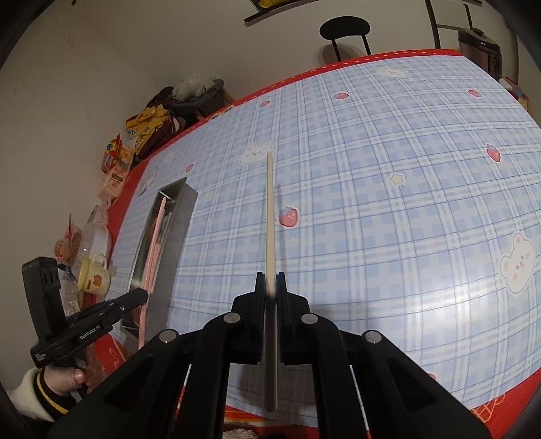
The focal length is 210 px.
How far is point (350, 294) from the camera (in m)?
0.173
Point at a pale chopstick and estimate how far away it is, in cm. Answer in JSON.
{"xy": [271, 291], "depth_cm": 12.0}
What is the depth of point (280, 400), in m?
0.150
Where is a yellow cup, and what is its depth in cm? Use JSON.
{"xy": [94, 276], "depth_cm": 38.4}
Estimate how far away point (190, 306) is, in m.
0.258
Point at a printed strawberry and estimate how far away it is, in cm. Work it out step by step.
Location: (288, 215)
Endpoints: (288, 206), (288, 227)
Size in the image = 227 - 206 = 21 px
Physical size ≈ 2.6 cm
Distance = focal length · physical size / size in the image = 210 · 2.6 / 21 = 26.0 cm
